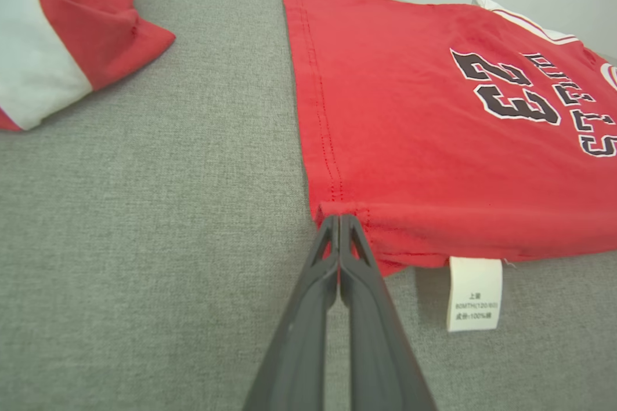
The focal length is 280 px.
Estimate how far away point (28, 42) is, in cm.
11.2
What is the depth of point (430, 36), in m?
0.252
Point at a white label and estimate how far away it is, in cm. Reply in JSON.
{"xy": [475, 291], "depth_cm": 12.4}
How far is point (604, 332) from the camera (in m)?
0.153
